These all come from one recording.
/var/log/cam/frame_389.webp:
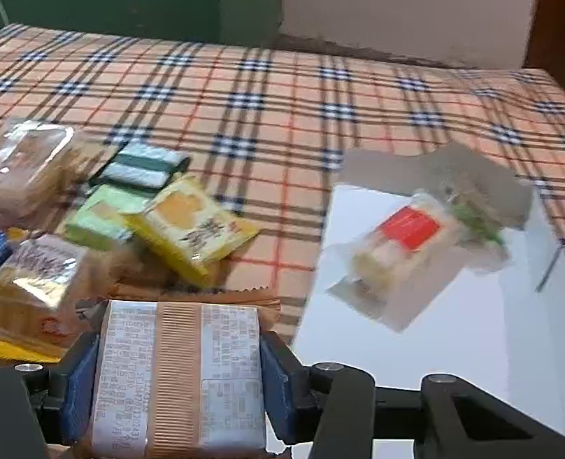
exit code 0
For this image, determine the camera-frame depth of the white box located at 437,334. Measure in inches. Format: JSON {"estimate_in": 12.1}
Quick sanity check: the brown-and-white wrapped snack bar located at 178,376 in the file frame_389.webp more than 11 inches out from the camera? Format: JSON {"estimate": false}
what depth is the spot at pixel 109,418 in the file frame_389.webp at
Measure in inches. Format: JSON {"estimate_in": 4.3}
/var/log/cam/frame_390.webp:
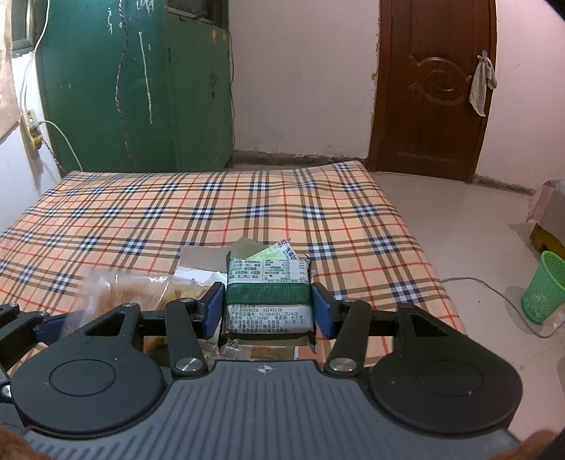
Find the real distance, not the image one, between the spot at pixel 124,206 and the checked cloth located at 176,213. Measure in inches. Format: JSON {"estimate_in": 5.1}
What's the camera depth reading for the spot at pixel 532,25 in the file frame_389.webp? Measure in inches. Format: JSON {"estimate_in": 59.2}
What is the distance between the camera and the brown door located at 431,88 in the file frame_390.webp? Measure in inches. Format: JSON {"estimate_in": 48.8}
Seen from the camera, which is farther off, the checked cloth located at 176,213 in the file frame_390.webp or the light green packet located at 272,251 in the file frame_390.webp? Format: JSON {"estimate": "checked cloth"}
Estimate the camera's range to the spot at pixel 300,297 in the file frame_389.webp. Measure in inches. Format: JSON {"estimate_in": 12.7}
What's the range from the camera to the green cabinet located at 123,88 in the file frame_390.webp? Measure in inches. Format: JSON {"estimate_in": 25.6}
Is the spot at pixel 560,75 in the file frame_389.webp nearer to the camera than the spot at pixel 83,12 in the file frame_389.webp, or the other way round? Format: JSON {"estimate": "spot at pixel 83,12 in the file frame_389.webp"}
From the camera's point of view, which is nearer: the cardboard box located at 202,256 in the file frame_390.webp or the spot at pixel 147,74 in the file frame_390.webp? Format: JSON {"estimate": "cardboard box located at 202,256 in the file frame_390.webp"}
